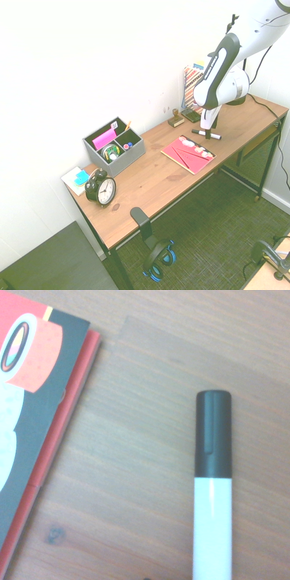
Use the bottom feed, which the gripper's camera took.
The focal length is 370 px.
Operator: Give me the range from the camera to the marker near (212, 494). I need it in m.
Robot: Close to 0.139 meters.
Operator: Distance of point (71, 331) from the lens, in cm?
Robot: 14.1 centimeters.
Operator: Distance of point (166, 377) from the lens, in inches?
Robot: Around 6.1 inches.
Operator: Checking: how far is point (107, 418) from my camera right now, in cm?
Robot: I'd estimate 15.3 centimeters.
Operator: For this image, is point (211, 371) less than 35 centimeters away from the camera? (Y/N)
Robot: Y
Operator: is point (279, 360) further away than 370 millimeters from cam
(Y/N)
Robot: N
